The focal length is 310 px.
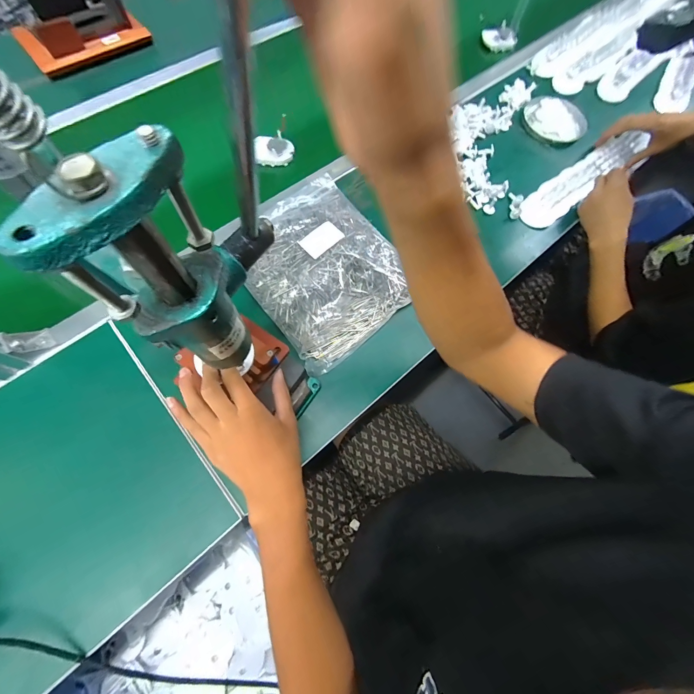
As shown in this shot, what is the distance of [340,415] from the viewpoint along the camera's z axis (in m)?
0.74

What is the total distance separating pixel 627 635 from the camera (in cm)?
19.2

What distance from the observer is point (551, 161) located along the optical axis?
652 mm

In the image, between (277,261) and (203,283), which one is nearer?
(203,283)

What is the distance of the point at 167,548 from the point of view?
66.3cm

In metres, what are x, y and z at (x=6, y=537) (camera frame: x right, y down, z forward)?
(-0.543, 0.303, 0.493)

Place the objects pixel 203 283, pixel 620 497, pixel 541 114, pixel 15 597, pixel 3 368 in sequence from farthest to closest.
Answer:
pixel 541 114 > pixel 15 597 > pixel 3 368 > pixel 620 497 > pixel 203 283

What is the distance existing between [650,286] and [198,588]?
97.3 centimetres

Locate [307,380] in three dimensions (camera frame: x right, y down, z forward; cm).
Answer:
(-5.6, 4.7, 43.8)

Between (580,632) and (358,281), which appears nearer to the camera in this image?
(580,632)

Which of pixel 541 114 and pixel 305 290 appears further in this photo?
pixel 541 114

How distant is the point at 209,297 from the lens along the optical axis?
0.19 m

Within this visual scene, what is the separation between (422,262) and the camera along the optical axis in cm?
21.6

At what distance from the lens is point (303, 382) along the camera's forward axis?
422 millimetres

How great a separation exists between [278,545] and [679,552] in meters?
0.30

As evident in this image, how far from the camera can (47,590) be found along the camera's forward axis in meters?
0.50

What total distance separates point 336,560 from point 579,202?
2.570ft

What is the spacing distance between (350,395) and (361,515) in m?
0.27

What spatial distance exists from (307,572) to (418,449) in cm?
31.7

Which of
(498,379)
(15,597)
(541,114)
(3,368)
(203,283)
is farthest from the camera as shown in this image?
(541,114)

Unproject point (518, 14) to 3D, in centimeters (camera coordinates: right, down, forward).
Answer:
(74.2, -144.8, 136.8)

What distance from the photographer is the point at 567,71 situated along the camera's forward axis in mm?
727

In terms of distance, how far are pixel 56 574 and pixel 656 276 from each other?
1.12 metres
